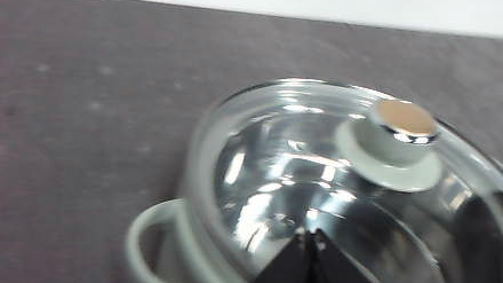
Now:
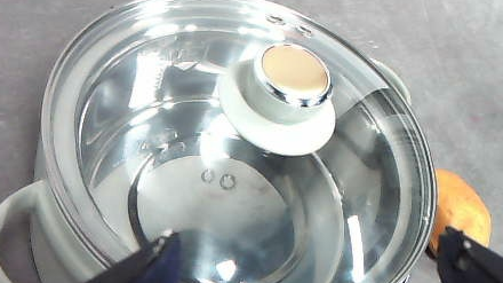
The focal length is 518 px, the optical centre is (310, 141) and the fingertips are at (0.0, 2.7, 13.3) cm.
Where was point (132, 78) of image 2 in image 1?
[262, 148]
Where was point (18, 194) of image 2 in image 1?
[161, 205]
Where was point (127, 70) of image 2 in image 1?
[260, 139]
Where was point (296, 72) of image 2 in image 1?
[407, 117]
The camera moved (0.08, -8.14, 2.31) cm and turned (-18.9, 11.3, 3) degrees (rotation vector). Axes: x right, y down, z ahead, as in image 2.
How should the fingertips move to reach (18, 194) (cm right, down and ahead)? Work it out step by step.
Same point in image 1: (161, 205)
Lens distortion: small
Without the rotation = (161, 205) rotated by (18.9, -11.3, -3) degrees = (38, 41)
Shift in y = 41 − 194 = -153 px
Pixels from centre = 41 − 141 = -100 px
Depth = (focal length × move down − pixels from centre × move ahead) ÷ shift = (518 × (-8.14) − (-100) × 2.31) ÷ (-153) = (-4216.52 − (-231)) ÷ (-153) = -3985.52 ÷ (-153) = 26.0 cm
Right of the camera = (x − centre x) × depth ÷ focal length = (18 − 310) × 26.0 ÷ 518 = -14.7 cm
Down from the camera = (y − centre y) × depth ÷ focal length = (194 − 141) × 26.0 ÷ 518 = 2.7 cm
Offset = (right, down, depth) − fingertips = (-14.7, 2.7, 26.0) − (0.0, 2.7, 13.3) = (-14.7, 0.0, 12.7) cm
Is that point where the fingertips would close? no
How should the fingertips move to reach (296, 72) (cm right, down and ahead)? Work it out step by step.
Same point in image 1: (407, 117)
Lens distortion: small
Without the rotation = (407, 117) rotated by (18.9, -11.3, -3) degrees = (300, -65)
Shift in y = -65 − 72 = -137 px
Pixels from centre = -65 − 141 = -206 px
Depth = (focal length × move down − pixels from centre × move ahead) ÷ shift = (518 × (-8.14) − (-206) × 2.31) ÷ (-137) = (-4216.52 − (-475.86)) ÷ (-137) = -3740.66 ÷ (-137) = 27.3 cm
Right of the camera = (x − centre x) × depth ÷ focal length = (296 − 310) × 27.3 ÷ 518 = -0.7 cm
Down from the camera = (y − centre y) × depth ÷ focal length = (72 − 141) × 27.3 ÷ 518 = -3.6 cm
Offset = (right, down, depth) − fingertips = (-0.7, -3.6, 27.3) − (0.0, 2.7, 13.3) = (-0.7, -6.3, 14.0) cm
Is that point where the fingertips would close? no
